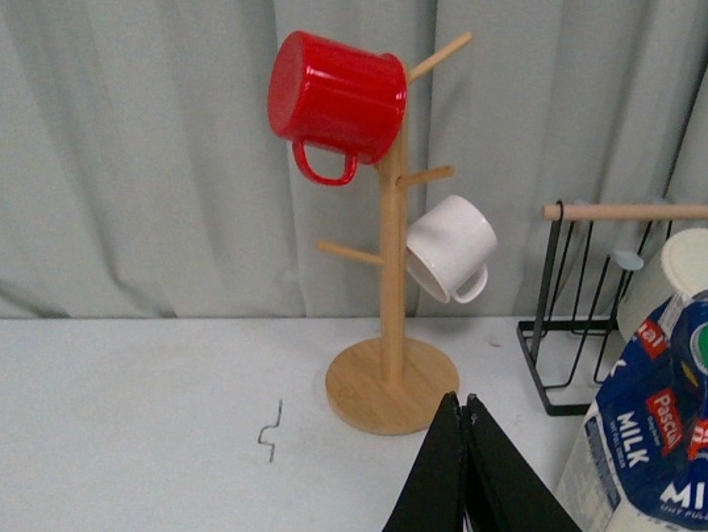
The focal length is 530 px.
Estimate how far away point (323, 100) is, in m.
0.314
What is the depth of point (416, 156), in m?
0.470
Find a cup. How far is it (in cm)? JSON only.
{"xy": [337, 95], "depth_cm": 31.6}
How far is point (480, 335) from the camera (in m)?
0.579
